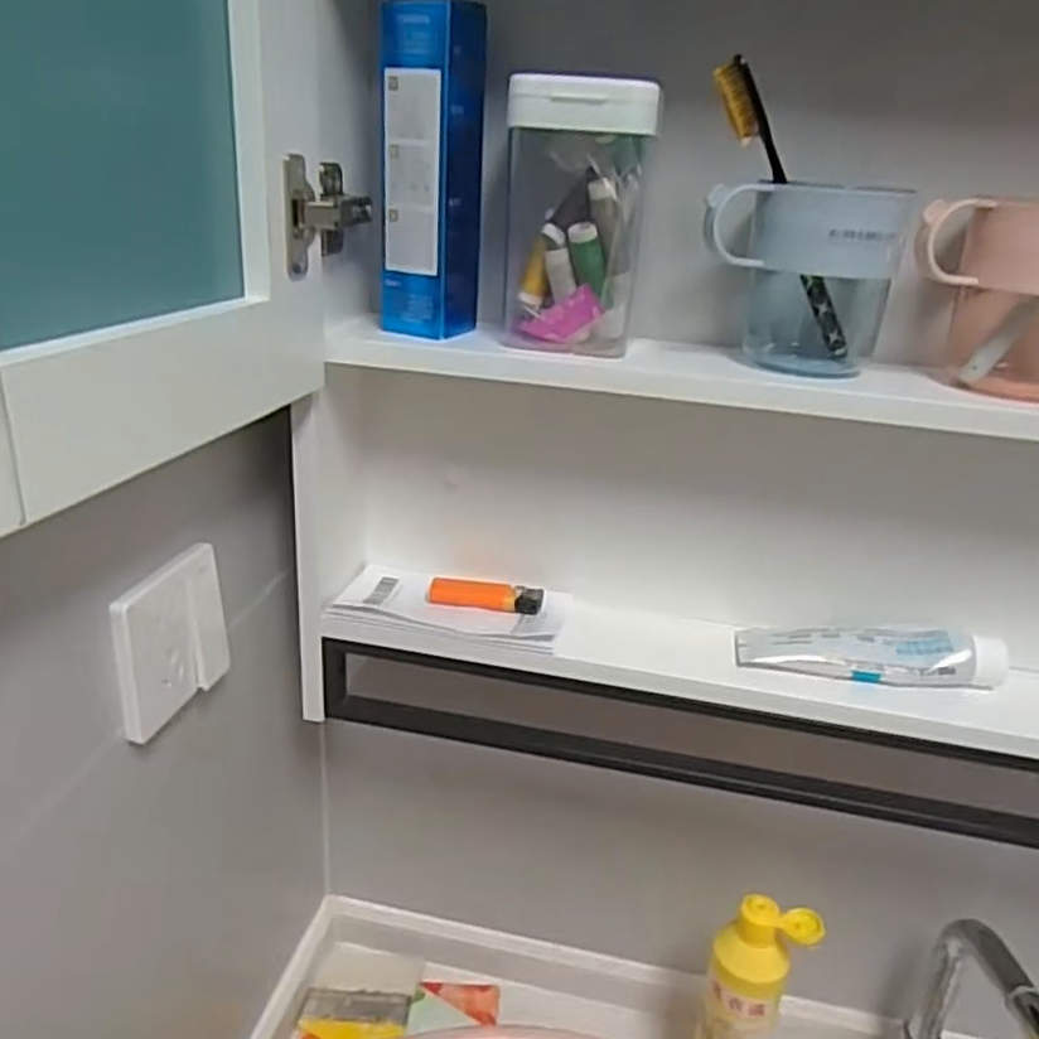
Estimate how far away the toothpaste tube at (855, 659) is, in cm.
56.6
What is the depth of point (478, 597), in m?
0.612
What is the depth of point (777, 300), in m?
0.464
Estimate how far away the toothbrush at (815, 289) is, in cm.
48.4
